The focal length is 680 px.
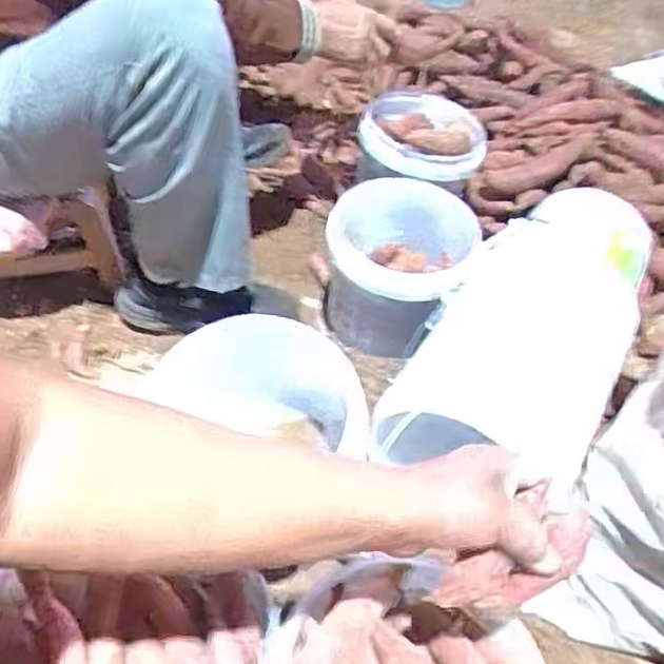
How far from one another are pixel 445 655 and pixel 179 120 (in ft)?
1.80

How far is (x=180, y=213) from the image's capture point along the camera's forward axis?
83.7 centimetres

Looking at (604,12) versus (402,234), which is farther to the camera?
(604,12)

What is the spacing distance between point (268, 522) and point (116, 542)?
3.06 inches

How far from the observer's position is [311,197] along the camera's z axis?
1284mm

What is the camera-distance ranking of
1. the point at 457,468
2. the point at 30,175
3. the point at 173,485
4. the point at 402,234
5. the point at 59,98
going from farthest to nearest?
the point at 402,234 → the point at 30,175 → the point at 59,98 → the point at 457,468 → the point at 173,485

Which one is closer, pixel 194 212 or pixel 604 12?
pixel 194 212

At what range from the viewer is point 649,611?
658 mm

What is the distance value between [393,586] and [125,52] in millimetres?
574

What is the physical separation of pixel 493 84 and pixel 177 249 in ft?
2.55

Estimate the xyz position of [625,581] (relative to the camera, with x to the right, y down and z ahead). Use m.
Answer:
(0.288, 0.245, 0.666)

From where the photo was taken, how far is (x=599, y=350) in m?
0.83

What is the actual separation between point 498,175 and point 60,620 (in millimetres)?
970

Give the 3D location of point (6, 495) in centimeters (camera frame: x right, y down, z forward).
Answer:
(-15.0, 7.5, 31.2)

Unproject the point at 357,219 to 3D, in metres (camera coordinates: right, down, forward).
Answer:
(0.038, -0.165, 0.999)

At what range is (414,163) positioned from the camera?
3.464 ft

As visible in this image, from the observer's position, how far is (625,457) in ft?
2.23

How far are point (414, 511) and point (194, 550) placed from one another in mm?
127

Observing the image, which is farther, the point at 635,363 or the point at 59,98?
the point at 635,363

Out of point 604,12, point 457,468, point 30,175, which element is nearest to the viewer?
point 457,468

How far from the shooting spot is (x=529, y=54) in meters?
1.33

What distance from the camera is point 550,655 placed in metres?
0.71

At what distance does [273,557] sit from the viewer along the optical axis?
0.38 metres
